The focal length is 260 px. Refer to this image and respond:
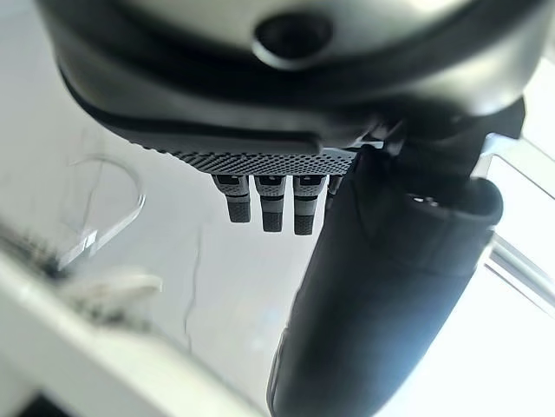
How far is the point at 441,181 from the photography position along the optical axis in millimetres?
61

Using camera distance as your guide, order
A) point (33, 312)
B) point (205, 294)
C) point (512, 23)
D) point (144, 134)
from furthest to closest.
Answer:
point (205, 294), point (33, 312), point (144, 134), point (512, 23)

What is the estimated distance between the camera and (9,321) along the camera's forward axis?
23.8 centimetres

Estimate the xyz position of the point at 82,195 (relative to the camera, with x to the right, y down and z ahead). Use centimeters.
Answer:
(-45.7, -5.1, 58.0)

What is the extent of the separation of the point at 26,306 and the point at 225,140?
0.311m

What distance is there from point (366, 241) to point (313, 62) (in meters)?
0.044

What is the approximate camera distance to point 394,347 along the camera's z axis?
0.259 ft

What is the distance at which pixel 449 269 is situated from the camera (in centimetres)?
6.5

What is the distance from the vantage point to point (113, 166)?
1.999 feet

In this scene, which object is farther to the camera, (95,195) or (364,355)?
(95,195)

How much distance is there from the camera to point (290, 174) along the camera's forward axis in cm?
11.1

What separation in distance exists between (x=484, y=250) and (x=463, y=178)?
1.9 centimetres

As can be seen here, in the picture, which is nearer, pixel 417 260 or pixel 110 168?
pixel 417 260

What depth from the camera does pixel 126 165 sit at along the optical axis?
61.5cm

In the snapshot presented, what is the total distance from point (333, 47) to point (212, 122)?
3.0 centimetres

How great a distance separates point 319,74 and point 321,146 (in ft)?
0.059

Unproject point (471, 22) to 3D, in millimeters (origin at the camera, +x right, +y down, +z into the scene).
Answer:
(30, -33, 44)

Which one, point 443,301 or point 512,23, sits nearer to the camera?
point 512,23

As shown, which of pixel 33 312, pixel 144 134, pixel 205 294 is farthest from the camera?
pixel 205 294

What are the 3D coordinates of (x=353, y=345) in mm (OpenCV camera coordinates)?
(19, 39, 82)

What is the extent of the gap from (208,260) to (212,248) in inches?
1.08

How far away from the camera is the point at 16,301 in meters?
0.244

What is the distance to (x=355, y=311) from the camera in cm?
7.9
